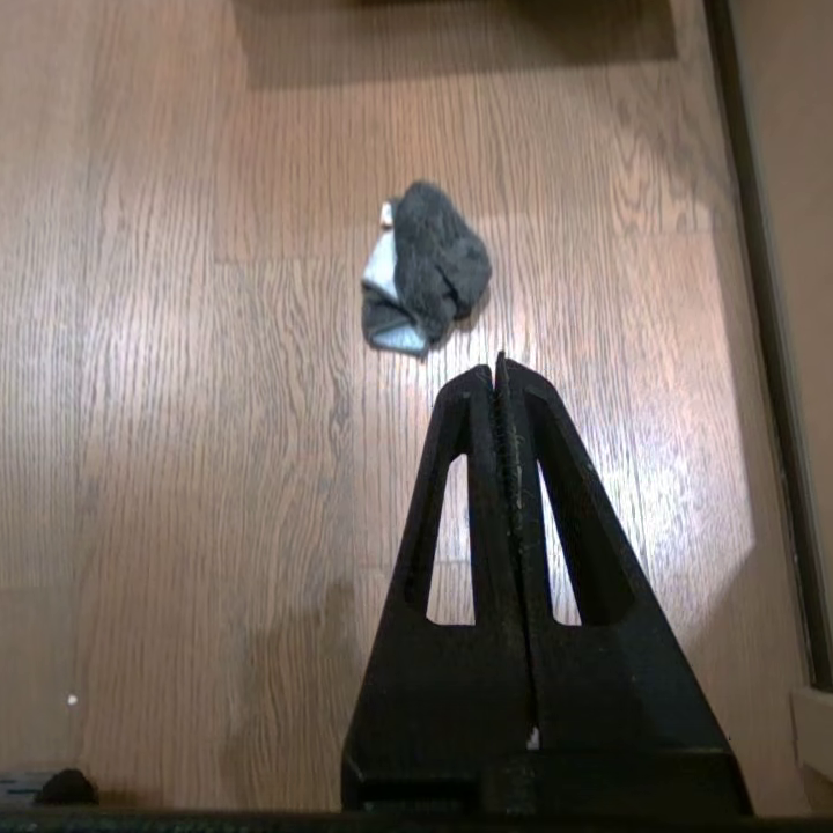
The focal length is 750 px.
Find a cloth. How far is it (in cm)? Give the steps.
Pixel: (424, 268)
Endpoints: (404, 354), (449, 197)
Apparent size = √((449 − 404)² + (354 − 197)²) = 163 px
Physical size ≈ 14.6 cm
Distance = focal length × physical size ÷ apparent size = 750 × 14.6 ÷ 163 = 67.2 cm
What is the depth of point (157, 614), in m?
0.648
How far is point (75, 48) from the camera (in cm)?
77.0
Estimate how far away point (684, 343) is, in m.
0.685
